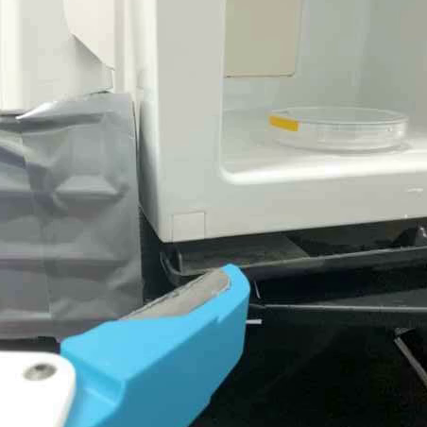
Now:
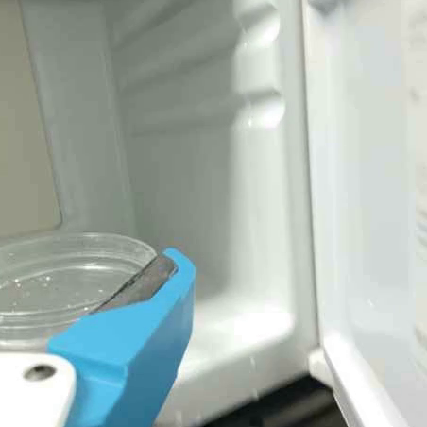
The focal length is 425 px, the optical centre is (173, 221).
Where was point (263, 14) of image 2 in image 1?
out of view
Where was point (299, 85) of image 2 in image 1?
out of view
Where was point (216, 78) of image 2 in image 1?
out of view
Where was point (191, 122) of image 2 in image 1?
out of view
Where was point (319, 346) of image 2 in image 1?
out of view
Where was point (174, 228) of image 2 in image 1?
[425, 82]
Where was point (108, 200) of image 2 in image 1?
[343, 57]
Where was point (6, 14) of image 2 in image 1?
out of view
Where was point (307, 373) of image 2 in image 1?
out of view
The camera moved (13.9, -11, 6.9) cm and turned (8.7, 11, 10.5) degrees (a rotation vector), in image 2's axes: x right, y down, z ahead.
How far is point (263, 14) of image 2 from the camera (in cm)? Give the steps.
In image 1: out of view, so can't triangulate
Estimated depth ≈ 23.9 cm
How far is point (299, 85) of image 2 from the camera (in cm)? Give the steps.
In image 1: out of view, so can't triangulate
Estimated depth ≈ 23.7 cm
